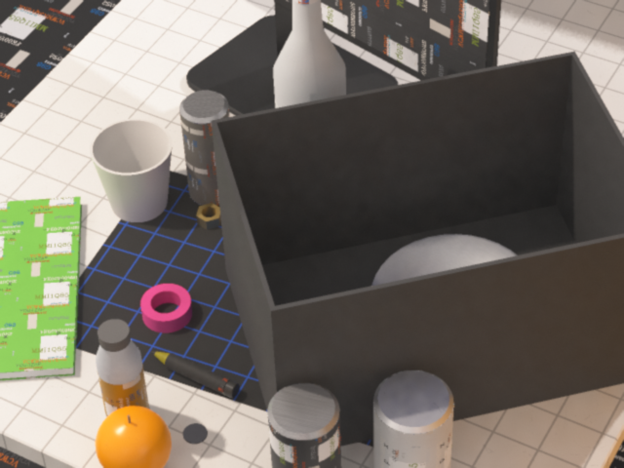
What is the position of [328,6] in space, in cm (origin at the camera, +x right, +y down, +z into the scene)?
(1.8, -25.5, 187.9)

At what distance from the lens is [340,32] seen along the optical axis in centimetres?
189.1

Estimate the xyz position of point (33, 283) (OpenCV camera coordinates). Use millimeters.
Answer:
(-298, 53, 1797)

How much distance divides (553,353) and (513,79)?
11.36 inches

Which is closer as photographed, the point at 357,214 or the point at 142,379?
the point at 142,379

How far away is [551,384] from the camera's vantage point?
65.52 inches

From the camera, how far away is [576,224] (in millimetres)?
1809

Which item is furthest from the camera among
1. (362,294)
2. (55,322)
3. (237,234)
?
(55,322)

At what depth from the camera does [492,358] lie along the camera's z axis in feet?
5.283

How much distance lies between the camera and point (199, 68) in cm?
203.8

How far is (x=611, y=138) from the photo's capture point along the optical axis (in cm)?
164.4

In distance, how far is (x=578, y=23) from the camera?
2.091 m

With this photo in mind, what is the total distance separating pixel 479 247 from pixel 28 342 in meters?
0.483

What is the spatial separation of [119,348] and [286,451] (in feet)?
0.625

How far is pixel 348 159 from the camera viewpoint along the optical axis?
1.737 meters

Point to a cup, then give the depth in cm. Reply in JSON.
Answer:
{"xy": [134, 155], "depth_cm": 188.9}

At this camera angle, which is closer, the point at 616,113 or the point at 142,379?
the point at 142,379

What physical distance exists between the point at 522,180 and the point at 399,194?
0.460 feet
